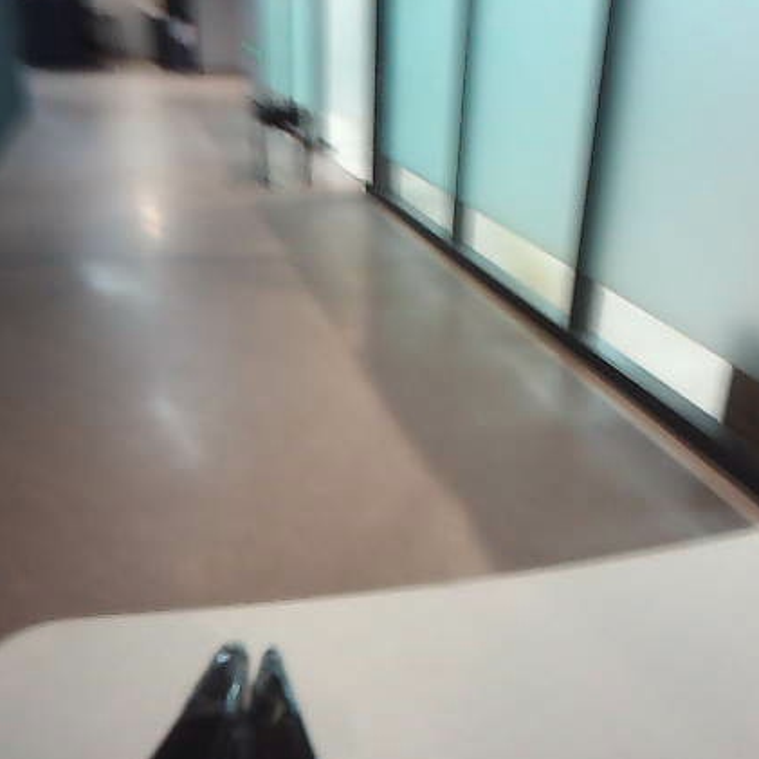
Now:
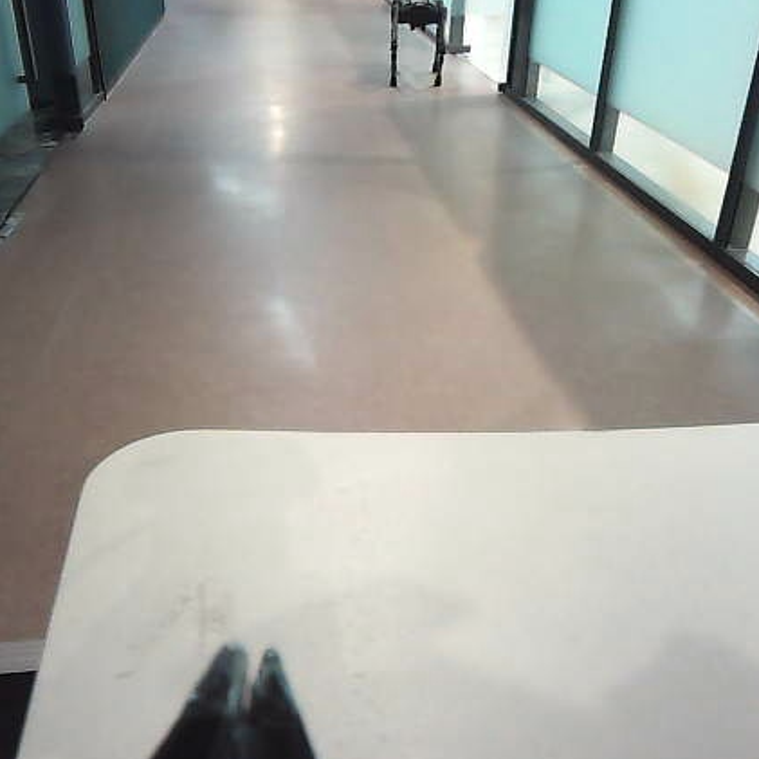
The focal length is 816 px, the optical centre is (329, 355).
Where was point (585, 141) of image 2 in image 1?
[444, 237]
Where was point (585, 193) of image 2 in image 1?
[447, 286]
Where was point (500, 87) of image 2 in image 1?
[365, 185]
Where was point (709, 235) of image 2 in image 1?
[560, 323]
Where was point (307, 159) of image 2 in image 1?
[181, 259]
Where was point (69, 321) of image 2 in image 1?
out of view
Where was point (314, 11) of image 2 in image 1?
[182, 111]
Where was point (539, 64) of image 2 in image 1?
[399, 164]
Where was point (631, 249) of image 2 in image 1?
[494, 338]
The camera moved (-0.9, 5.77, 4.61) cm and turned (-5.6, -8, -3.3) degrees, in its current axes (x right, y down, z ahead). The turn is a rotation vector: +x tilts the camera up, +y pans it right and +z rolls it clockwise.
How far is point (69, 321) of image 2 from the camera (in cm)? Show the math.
In image 1: out of view, so can't triangulate
Depth by eye ≈ 223.1 cm
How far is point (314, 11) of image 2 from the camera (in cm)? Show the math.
In image 1: (182, 111)
Lens distortion: small
Without the rotation = (182, 111) rotated by (5.6, 8, 3.3) degrees = (311, 20)
Shift in y = 20 - 11 = 9 px, too small to triangulate
Depth by eye ≈ 674.4 cm
